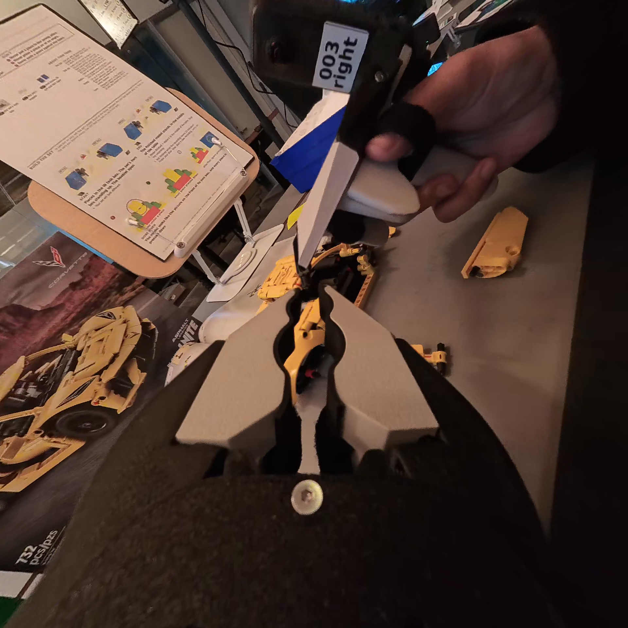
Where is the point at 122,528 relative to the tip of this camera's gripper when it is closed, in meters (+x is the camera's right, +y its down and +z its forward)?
(-0.035, 0.054, -0.104)

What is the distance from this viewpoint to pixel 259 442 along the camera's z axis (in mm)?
68

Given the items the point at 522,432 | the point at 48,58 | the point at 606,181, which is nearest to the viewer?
the point at 522,432

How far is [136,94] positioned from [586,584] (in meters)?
0.75

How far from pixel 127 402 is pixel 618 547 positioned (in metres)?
0.52

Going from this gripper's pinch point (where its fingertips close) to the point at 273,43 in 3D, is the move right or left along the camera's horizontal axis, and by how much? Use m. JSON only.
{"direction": "left", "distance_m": 0.026}

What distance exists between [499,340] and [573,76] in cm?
16.2

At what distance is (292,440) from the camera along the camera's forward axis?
219mm

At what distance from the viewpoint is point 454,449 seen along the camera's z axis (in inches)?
2.43

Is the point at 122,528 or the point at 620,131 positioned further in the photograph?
the point at 620,131

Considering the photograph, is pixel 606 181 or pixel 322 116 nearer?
pixel 606 181

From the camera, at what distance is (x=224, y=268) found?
212.6 cm

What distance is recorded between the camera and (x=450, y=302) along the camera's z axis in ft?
0.69

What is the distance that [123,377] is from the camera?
416 mm

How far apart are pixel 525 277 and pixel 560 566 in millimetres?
158

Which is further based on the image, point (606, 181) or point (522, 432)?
point (606, 181)

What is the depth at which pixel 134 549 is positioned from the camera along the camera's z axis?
1.70 inches

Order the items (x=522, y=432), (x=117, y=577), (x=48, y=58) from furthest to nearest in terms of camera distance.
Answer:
(x=48, y=58)
(x=522, y=432)
(x=117, y=577)

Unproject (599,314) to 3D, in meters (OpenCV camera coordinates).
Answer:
(0.144, 0.000, 0.133)

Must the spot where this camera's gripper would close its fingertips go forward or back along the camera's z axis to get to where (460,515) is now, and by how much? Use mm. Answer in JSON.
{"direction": "back", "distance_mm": 105}

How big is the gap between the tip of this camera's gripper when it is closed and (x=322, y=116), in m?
0.54

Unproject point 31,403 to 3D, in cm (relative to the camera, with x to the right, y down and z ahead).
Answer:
(-37.0, 11.7, 34.5)

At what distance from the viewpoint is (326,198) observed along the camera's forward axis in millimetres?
136

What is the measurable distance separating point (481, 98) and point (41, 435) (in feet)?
1.88

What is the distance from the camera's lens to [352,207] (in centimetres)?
14.7

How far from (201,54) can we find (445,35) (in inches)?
177.45

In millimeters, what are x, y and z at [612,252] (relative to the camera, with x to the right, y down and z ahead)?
(163, -34, 144)
